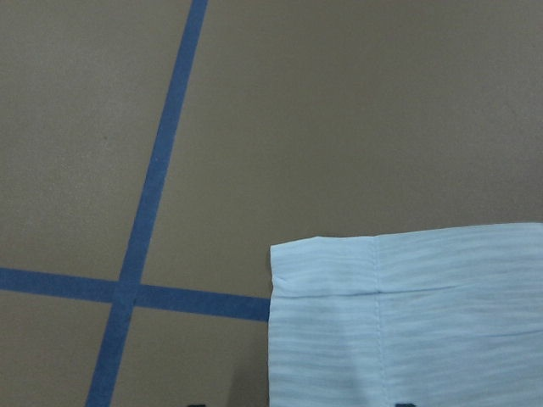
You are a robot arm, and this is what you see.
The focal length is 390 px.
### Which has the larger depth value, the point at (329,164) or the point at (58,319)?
the point at (329,164)

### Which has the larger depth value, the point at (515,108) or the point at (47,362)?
the point at (515,108)

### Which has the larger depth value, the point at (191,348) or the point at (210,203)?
the point at (210,203)

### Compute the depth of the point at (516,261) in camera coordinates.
17.9 centimeters

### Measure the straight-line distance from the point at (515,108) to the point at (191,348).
20.6 centimeters

